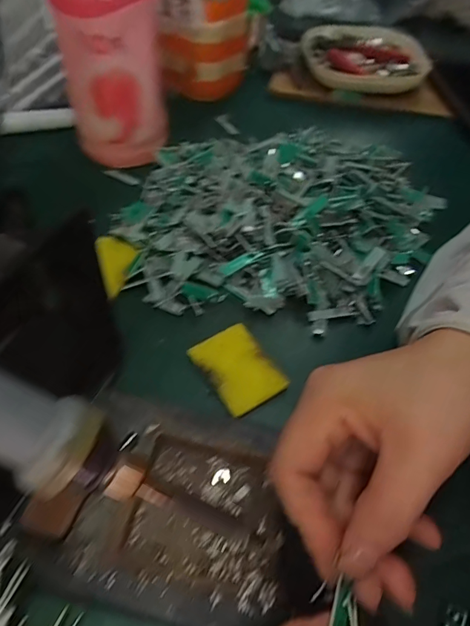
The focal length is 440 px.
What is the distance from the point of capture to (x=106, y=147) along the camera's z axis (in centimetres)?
39.1

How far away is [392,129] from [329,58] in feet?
0.383

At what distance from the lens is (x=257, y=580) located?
203 millimetres

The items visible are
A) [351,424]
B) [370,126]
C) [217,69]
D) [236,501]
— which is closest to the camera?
[351,424]

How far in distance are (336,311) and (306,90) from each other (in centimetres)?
31.7

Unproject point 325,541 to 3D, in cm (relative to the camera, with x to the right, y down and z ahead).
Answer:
(3.5, 8.9, 17.3)

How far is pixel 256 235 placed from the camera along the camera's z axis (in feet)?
1.046

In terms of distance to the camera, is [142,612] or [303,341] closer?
[142,612]

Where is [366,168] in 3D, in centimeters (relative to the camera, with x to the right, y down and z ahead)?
(10.3, -11.4, 34.7)

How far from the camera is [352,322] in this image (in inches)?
12.39

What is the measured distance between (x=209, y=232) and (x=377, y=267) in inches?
4.96

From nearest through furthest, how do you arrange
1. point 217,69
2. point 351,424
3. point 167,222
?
1. point 351,424
2. point 167,222
3. point 217,69

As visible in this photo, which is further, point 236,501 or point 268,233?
point 268,233

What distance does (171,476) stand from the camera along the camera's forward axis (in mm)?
241

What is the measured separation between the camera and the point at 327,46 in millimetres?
539

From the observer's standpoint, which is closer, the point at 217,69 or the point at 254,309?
the point at 254,309

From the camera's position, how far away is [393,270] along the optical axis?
13.55 inches

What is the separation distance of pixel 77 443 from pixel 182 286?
0.215 m

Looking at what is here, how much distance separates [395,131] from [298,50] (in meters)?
0.148

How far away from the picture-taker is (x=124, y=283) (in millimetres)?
321

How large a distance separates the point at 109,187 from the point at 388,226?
0.238m

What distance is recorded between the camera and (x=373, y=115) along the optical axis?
0.507 meters

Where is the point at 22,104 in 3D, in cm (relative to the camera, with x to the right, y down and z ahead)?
(-21.0, -20.6, 43.8)
